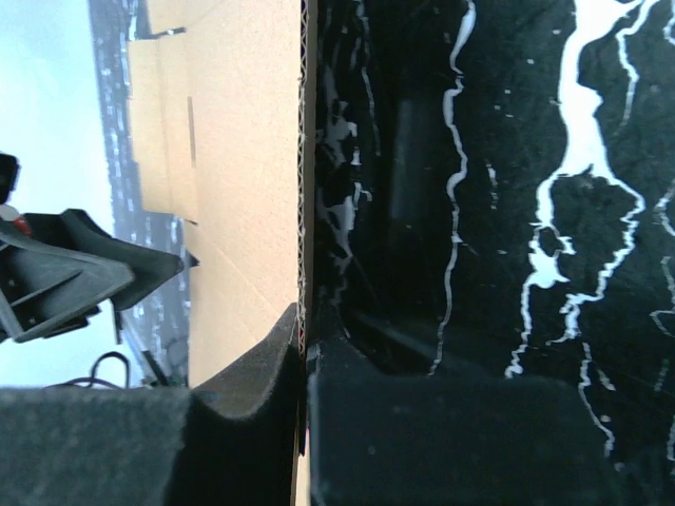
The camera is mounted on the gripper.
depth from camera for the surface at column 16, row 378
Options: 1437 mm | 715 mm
715 mm
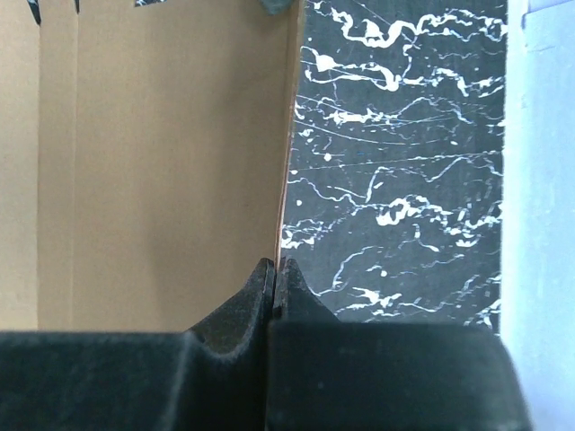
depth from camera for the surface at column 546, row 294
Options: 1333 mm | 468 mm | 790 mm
468 mm
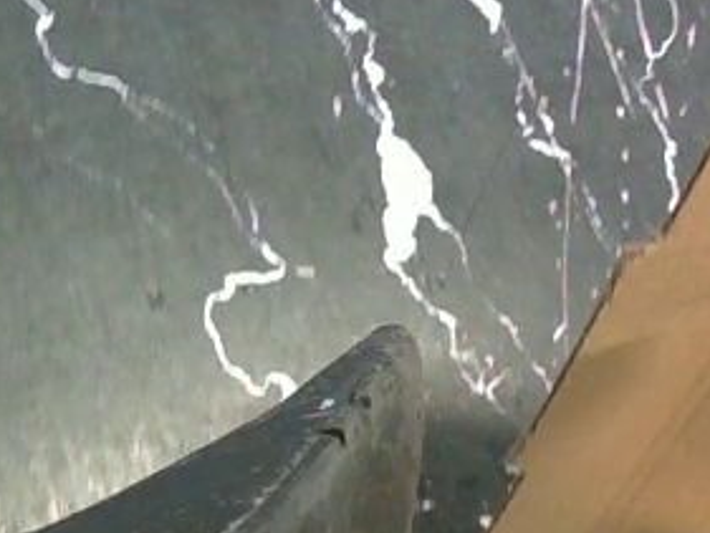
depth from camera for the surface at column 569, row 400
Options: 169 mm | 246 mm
169 mm
